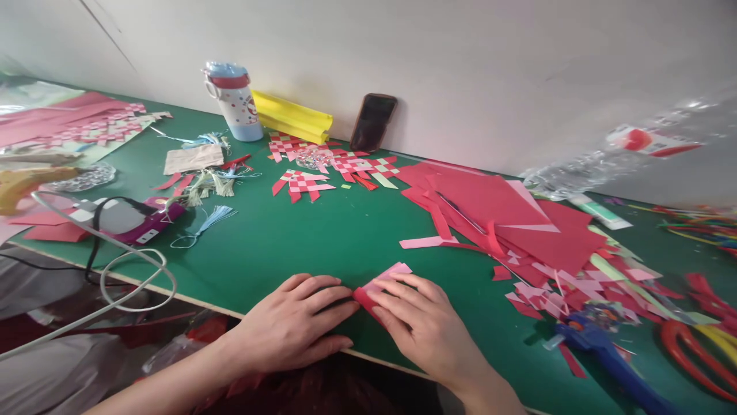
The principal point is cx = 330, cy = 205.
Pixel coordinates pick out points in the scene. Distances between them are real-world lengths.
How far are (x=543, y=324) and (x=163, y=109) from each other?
3.629 feet

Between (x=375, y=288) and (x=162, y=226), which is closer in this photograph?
(x=375, y=288)

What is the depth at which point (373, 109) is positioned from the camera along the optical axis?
1.409 feet

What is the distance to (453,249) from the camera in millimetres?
325

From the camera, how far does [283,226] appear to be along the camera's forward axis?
327 millimetres

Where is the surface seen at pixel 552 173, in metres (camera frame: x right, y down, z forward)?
(0.501, -0.095, 0.408)

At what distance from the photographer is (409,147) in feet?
1.650

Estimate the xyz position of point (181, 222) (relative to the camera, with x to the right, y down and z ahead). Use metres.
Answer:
(-0.266, 0.040, 0.319)

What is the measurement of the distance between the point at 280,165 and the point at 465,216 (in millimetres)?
444

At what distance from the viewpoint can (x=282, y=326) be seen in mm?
192

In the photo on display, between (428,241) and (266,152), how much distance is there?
465 mm

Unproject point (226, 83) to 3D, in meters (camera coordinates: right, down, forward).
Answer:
(-0.218, -0.331, 0.372)

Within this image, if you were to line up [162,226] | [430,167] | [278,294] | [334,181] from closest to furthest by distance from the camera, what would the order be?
[278,294] → [162,226] → [334,181] → [430,167]

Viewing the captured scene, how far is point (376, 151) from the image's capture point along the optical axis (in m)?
0.507

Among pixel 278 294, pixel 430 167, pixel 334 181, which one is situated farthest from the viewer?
pixel 430 167

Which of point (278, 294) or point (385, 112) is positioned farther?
point (385, 112)

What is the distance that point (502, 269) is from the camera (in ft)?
1.014

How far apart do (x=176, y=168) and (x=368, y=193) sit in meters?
0.437

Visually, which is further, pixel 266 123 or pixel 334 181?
pixel 266 123

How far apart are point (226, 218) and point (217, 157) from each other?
229mm

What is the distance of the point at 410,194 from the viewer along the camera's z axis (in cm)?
41.1

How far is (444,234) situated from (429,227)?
0.029m

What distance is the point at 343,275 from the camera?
10.77 inches
